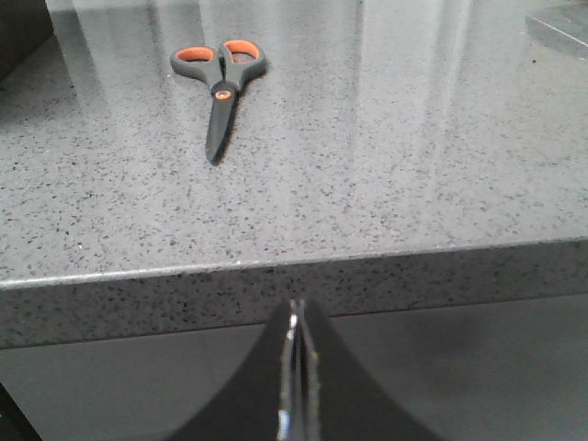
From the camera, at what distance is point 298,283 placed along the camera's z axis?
8.04 inches

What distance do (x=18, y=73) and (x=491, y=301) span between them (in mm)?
403

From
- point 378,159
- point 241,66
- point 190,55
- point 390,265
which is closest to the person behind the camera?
point 390,265

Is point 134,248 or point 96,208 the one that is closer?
point 134,248

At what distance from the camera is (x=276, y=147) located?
277 millimetres

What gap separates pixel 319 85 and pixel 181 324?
219 mm

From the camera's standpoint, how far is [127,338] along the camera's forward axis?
21.4 cm

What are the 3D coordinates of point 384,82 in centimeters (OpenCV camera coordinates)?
(6.8, -10.1, 35.5)

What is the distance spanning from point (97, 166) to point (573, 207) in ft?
0.837

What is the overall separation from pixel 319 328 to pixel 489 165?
0.640 feet

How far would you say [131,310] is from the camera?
0.204 m

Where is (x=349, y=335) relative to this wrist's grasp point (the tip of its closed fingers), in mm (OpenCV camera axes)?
(26, 32, 112)

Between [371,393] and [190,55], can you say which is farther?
[190,55]

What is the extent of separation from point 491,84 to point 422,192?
163 millimetres

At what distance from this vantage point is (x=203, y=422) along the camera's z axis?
6.7 cm

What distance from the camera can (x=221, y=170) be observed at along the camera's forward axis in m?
0.256

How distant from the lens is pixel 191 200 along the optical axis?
0.766 feet

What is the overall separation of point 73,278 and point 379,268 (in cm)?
13.3

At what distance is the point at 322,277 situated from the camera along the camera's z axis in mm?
204

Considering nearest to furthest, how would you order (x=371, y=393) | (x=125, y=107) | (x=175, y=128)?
1. (x=371, y=393)
2. (x=175, y=128)
3. (x=125, y=107)

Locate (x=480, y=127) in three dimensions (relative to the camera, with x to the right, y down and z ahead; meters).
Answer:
(0.118, -0.054, 0.292)

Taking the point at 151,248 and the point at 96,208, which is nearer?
the point at 151,248

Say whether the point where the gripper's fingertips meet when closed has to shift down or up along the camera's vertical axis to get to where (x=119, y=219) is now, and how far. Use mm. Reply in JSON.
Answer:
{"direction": "up", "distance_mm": 28}

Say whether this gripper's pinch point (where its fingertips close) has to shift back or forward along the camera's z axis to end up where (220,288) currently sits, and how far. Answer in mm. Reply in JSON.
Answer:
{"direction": "forward", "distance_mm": 84}

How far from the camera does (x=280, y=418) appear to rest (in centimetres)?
6.7

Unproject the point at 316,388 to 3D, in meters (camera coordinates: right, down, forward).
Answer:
(0.003, 0.029, 0.075)

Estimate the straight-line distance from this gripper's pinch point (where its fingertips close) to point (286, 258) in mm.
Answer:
81
